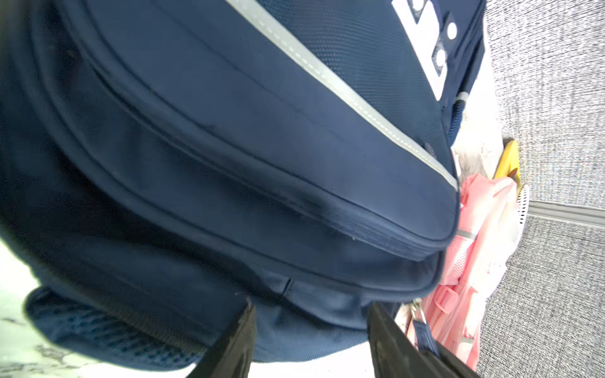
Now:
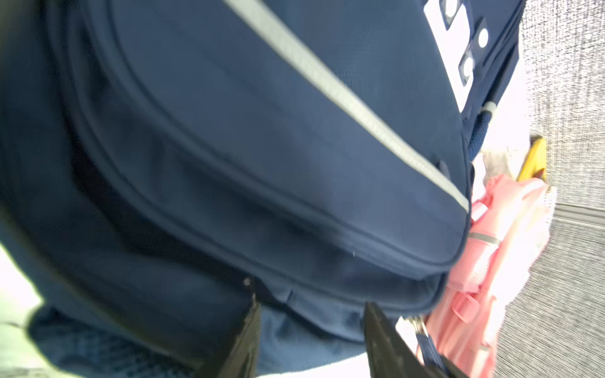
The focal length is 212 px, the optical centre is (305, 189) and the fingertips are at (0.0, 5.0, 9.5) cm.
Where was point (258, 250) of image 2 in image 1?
[251, 237]
